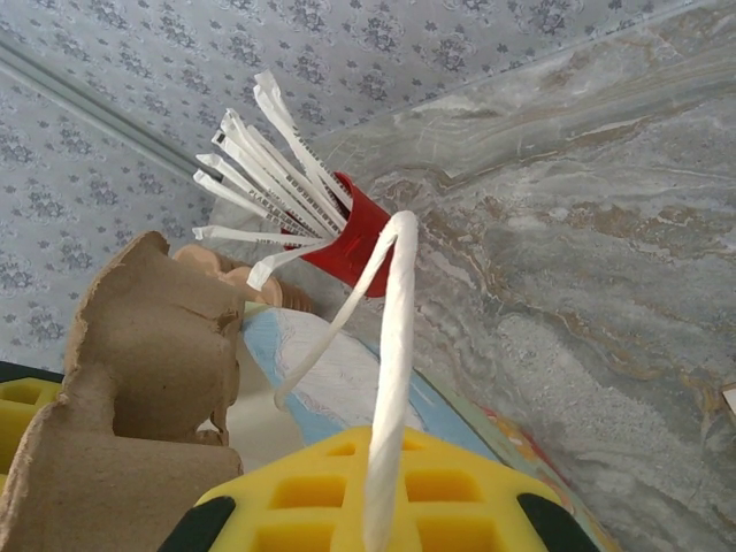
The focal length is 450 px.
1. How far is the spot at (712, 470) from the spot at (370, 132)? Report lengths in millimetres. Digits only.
522
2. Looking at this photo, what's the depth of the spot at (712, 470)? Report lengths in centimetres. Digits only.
28.4
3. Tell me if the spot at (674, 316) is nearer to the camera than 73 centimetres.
yep
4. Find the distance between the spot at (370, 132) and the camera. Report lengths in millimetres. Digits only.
630
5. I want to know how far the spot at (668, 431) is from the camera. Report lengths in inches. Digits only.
12.0
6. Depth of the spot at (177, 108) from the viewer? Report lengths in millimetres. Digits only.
721
